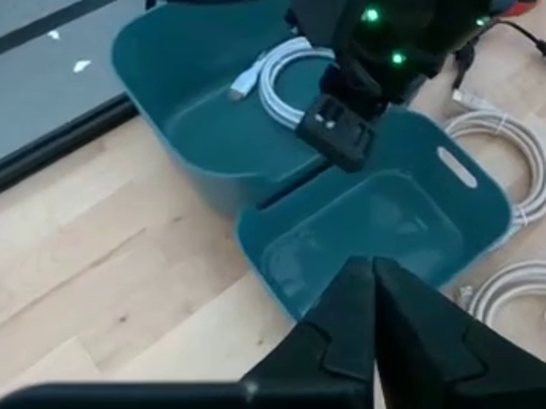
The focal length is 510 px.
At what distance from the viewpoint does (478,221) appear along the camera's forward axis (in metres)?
0.434

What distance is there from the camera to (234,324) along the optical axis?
0.440 meters

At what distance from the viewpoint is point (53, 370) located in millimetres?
434

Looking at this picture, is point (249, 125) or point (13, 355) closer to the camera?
point (13, 355)

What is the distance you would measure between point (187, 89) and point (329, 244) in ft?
0.724

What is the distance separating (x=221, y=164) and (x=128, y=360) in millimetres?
196

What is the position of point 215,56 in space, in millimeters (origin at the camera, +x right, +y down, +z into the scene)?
(-59, -156, 532)

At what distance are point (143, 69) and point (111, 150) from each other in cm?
9.0

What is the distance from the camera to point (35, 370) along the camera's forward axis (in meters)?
0.435

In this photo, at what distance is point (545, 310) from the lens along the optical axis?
432 mm

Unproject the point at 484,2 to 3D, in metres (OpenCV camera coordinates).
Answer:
(0.126, -0.120, 0.283)

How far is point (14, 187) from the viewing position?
0.505 metres

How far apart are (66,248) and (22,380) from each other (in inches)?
4.48

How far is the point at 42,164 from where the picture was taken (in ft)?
1.680

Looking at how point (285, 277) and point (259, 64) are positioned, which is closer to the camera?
point (285, 277)

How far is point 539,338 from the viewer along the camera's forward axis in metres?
0.424

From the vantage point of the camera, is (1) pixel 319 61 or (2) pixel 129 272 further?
(1) pixel 319 61

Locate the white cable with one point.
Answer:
(285, 72)
